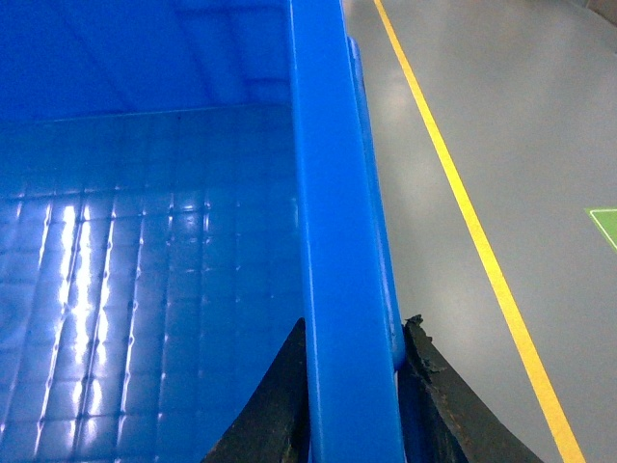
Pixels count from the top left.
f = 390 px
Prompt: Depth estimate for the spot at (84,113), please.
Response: The photo places the spot at (84,113) at a depth of 28.4 centimeters.

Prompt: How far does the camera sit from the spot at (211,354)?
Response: The range from the camera to the spot at (211,354) is 22.4 centimeters.

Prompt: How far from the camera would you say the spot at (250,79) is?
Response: In camera coordinates, the spot at (250,79) has a depth of 26.1 centimeters.

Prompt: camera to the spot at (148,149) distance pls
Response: The spot at (148,149) is at a depth of 27.6 centimeters.

